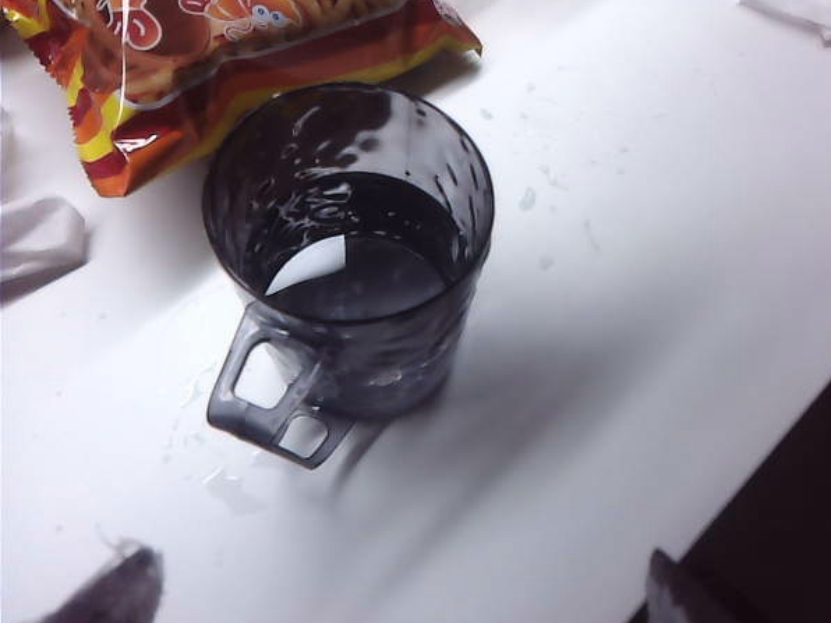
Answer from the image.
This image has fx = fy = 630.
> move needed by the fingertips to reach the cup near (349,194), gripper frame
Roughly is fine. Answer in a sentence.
It needs 1 inch left, 0 inches up and 6 inches forward.
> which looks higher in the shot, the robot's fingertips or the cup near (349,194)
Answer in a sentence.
In the shot, the cup near (349,194) appears higher than the robot's fingertips.
